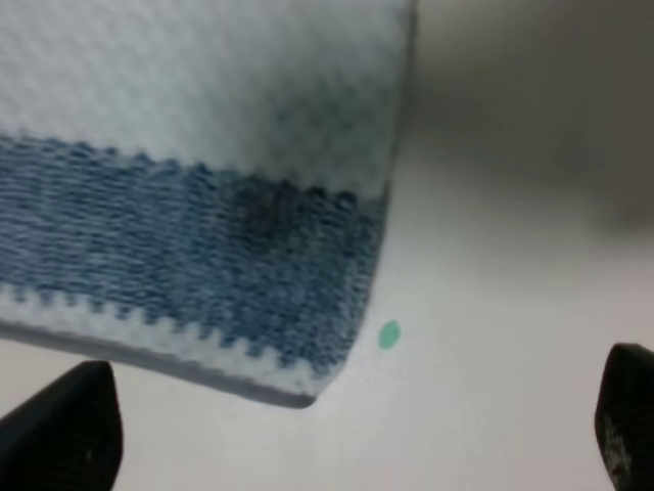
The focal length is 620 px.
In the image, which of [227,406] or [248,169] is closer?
[248,169]

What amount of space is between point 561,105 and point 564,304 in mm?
52

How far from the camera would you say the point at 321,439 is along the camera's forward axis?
0.611ft

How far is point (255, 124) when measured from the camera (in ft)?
0.53

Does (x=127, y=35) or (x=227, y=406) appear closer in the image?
(x=127, y=35)

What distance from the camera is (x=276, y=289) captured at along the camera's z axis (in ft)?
0.55

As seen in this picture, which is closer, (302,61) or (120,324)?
(302,61)

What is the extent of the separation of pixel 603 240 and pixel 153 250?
11.9 centimetres

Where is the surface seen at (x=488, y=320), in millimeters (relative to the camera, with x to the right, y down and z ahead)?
(45, 21, 171)

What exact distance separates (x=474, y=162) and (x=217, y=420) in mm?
108

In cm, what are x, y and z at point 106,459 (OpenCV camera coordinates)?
(-3.8, 3.7, 10.8)

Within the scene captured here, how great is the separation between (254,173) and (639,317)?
0.11 metres

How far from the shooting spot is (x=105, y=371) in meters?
0.11

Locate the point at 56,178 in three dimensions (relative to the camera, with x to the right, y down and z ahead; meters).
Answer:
(-0.073, -0.018, 0.171)

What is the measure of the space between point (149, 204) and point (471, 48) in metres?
0.09

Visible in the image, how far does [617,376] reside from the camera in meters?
0.11

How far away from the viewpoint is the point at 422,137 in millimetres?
163

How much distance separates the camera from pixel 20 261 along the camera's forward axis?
177mm

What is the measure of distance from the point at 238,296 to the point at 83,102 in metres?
0.07

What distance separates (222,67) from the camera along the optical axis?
16.0 cm

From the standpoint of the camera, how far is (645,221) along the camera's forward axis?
0.16 m
